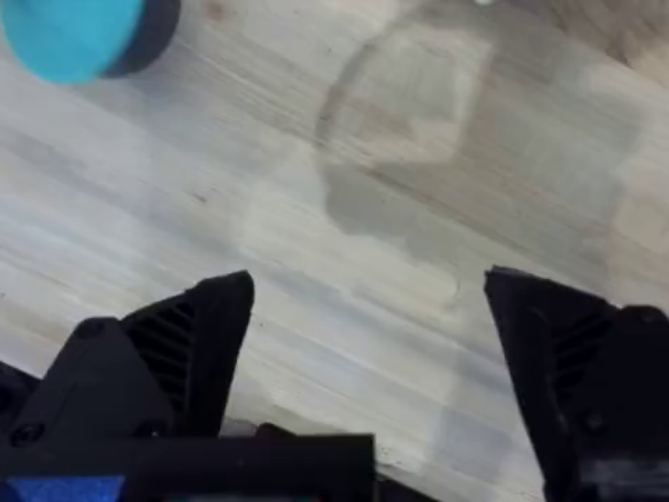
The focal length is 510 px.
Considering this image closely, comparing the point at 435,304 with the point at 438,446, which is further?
the point at 438,446

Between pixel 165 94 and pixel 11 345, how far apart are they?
0.924ft

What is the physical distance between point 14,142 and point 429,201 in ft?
1.02

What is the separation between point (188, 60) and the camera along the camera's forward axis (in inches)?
13.61

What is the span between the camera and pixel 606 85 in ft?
1.00

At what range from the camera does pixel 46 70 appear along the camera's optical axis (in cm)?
33.0

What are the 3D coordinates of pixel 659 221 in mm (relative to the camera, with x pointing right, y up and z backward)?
(220, 20, -331)

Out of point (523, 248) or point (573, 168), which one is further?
point (523, 248)

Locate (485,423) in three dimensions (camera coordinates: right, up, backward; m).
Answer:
(0.127, -0.144, -0.422)

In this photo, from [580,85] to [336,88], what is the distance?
15.5 centimetres

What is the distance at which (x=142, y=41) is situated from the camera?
0.34 m

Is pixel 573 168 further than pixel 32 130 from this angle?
No

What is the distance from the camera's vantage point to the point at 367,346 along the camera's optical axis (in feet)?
1.35

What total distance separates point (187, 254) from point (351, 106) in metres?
0.17

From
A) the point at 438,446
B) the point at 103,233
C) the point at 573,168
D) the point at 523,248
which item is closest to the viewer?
the point at 573,168

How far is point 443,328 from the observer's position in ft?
1.29

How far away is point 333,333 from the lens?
0.41 meters

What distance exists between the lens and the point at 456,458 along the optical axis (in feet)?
1.45

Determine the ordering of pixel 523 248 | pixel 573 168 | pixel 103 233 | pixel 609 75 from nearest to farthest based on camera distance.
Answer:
pixel 609 75 → pixel 573 168 → pixel 523 248 → pixel 103 233

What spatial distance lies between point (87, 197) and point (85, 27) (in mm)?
133

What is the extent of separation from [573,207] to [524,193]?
35 millimetres

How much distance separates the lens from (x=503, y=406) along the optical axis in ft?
1.35

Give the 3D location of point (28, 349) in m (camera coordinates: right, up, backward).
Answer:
(-0.271, -0.087, -0.472)
